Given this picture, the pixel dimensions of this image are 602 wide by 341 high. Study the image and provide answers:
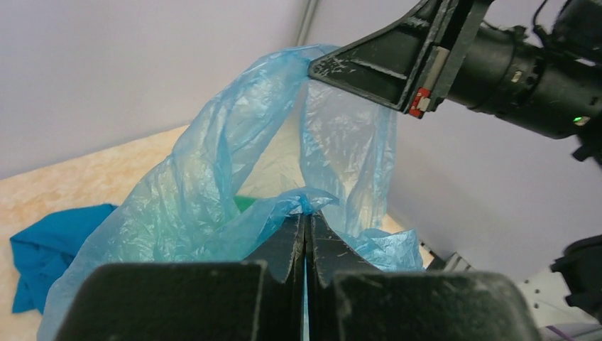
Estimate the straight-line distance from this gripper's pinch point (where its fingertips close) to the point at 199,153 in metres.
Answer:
0.090

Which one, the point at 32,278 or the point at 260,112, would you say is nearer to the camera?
the point at 260,112

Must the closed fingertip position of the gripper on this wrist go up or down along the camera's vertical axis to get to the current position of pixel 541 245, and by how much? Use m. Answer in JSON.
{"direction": "down", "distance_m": 0.150}

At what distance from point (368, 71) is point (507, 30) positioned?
0.344ft

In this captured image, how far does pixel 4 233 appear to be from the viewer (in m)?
0.538

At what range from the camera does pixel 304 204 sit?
131 millimetres

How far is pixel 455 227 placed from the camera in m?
0.815

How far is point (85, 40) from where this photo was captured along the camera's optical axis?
0.546 m

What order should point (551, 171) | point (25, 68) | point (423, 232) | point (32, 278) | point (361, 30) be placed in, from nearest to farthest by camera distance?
point (32, 278) → point (25, 68) → point (551, 171) → point (361, 30) → point (423, 232)

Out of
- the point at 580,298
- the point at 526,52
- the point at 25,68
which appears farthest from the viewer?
the point at 25,68

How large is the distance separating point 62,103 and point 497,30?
71.6 cm

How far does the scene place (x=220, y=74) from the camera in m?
0.827

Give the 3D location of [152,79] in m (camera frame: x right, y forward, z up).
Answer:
(-0.349, 0.692, 0.207)

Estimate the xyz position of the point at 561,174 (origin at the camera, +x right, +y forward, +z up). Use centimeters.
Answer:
(51.5, 61.2, -0.8)

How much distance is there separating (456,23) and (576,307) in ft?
1.275

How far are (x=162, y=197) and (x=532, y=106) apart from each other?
26.2 centimetres

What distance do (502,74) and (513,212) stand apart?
2.011 feet

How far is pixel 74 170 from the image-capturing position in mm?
657

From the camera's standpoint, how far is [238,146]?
203 millimetres

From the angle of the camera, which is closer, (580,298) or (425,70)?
(425,70)

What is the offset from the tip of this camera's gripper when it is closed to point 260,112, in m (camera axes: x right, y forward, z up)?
(-0.032, 0.068, 0.060)

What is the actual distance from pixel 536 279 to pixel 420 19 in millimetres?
410

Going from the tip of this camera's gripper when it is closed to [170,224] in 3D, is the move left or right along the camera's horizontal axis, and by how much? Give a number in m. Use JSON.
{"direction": "left", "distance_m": 0.078}

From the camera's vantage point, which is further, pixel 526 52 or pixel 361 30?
pixel 361 30

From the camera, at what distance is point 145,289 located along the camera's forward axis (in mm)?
33

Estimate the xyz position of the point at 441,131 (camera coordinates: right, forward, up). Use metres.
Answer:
(0.333, 0.752, 0.097)

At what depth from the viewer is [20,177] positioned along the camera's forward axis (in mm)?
612
